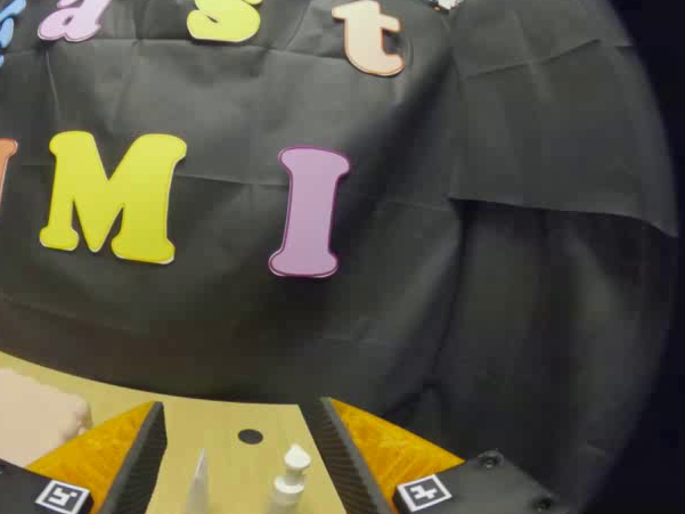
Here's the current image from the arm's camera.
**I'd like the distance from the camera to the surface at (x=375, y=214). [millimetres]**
It's roughly 948 mm from the lens.

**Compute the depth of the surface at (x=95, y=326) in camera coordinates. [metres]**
It's 0.758 m away.

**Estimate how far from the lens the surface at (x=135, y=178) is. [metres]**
Somewhere near 0.743 m.

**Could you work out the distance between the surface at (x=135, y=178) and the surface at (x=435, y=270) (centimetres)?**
Around 79.7 cm, point to point.

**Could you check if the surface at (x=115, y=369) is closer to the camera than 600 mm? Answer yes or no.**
no

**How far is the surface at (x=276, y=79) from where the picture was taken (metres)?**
Around 0.831 m.

